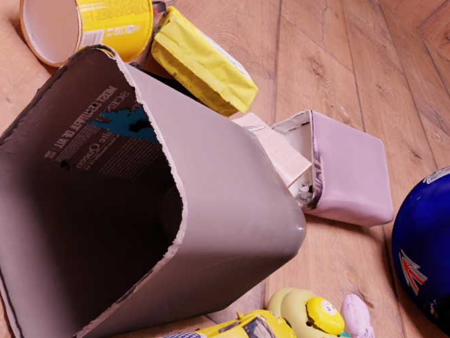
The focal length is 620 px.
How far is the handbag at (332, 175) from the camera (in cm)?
93.9
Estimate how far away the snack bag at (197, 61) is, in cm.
90.6
